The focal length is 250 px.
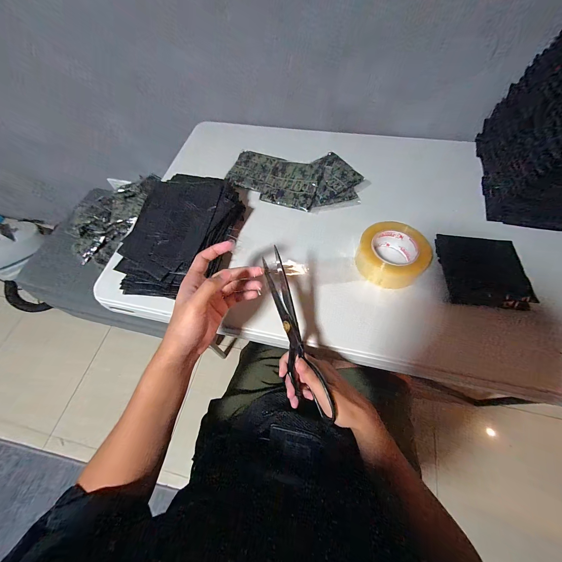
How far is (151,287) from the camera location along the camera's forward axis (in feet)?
1.39

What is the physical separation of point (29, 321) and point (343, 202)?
1688mm

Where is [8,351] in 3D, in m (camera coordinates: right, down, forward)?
(-1.397, 0.361, 1.265)

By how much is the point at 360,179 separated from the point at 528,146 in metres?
0.30

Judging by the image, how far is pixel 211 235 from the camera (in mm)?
461

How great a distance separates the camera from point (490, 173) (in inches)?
21.31

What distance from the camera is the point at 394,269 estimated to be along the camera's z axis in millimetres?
439

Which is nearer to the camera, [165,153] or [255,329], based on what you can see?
[255,329]

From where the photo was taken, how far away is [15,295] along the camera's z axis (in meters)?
1.31

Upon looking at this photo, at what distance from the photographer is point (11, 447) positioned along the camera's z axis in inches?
41.79

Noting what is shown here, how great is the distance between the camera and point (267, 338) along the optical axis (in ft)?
1.44

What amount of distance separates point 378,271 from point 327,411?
26.1 centimetres

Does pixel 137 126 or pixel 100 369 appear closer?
pixel 137 126

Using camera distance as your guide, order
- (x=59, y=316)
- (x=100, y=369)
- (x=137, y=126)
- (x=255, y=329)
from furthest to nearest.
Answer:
1. (x=59, y=316)
2. (x=100, y=369)
3. (x=137, y=126)
4. (x=255, y=329)

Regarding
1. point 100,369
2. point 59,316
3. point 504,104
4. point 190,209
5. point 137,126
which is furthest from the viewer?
point 59,316

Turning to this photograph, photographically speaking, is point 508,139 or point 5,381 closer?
point 508,139

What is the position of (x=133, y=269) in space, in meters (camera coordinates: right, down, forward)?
(-0.262, -0.021, 0.439)

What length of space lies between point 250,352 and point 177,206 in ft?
1.18

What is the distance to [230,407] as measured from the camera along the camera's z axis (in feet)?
1.51

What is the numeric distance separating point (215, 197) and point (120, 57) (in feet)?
2.35

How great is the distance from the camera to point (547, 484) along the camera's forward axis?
967 millimetres

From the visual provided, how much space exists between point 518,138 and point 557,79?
92mm

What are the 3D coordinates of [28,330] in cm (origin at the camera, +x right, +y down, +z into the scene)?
(-133.4, 26.0, 130.3)
